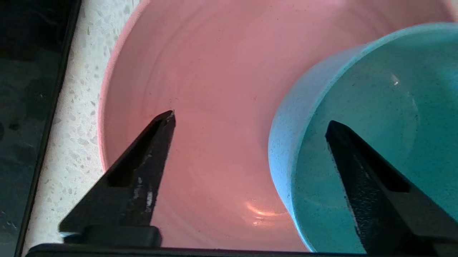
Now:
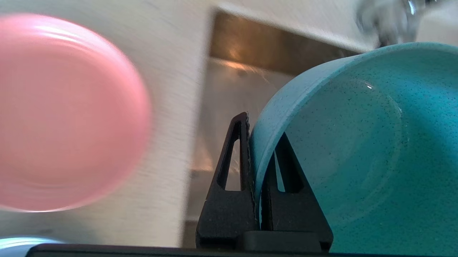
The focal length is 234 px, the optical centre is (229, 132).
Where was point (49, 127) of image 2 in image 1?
[258, 121]
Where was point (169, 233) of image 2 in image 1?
out of view
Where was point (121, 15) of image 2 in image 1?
out of view
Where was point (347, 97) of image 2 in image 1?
moved
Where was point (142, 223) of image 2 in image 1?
out of view
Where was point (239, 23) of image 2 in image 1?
out of view
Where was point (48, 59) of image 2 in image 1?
out of view
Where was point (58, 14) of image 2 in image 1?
out of view
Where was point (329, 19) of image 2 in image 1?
out of view
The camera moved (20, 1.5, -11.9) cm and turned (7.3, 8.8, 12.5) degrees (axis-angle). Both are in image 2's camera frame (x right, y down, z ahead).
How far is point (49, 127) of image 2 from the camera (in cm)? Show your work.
Same point in image 1: (258, 121)
Lens distortion: small
With the camera's turn undone = (258, 121) rotated by (-7.3, -8.8, -12.5) degrees = (222, 149)
Parallax in x = 222 − 49 = 173 px
Pixels from centre = 222 − 229 = -7 px
Depth = (focal length × move right − pixels from centre × move ahead) ÷ parallax = (234 × 20 − (-7) × (-11.9)) ÷ 173 = (4680 − 83.3) ÷ 173 = 4596.7 ÷ 173 = 26.6 cm
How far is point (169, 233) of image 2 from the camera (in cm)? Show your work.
Same point in image 1: out of view, so can't triangulate
Depth by eye ≈ 31.1 cm
